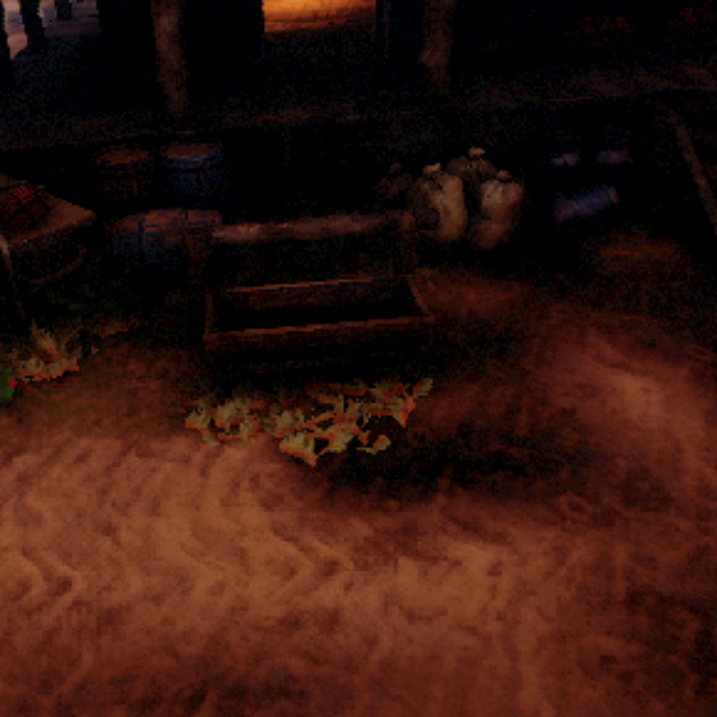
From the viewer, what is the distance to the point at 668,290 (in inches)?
267

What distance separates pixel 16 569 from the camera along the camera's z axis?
399 centimetres

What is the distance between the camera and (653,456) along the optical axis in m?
4.98

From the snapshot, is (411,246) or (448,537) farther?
(411,246)

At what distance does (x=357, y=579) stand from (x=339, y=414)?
133 centimetres

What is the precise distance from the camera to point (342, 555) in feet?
13.7

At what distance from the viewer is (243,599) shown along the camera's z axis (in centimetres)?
393

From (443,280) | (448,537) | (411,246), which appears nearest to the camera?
(448,537)

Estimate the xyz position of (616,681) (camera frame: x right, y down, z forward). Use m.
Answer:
(1.07, 1.40, 3.66)

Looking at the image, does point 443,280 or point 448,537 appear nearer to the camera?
point 448,537

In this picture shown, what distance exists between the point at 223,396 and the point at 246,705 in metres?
2.39

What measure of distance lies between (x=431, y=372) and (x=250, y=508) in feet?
6.05

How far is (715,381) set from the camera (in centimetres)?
566

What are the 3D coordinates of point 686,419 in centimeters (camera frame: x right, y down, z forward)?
(194, 37, 526)

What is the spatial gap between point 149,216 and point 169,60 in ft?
5.17

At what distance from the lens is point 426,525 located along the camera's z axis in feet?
14.5

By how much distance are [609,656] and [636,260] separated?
4.22 m

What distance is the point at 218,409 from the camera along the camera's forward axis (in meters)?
5.12

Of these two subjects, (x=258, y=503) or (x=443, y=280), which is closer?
(x=258, y=503)

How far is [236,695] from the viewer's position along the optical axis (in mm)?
3483

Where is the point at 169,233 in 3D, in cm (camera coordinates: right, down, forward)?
(-141, -91, 560)

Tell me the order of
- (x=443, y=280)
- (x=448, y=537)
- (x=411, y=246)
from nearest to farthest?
(x=448, y=537)
(x=411, y=246)
(x=443, y=280)

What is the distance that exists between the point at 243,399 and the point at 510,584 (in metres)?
2.08
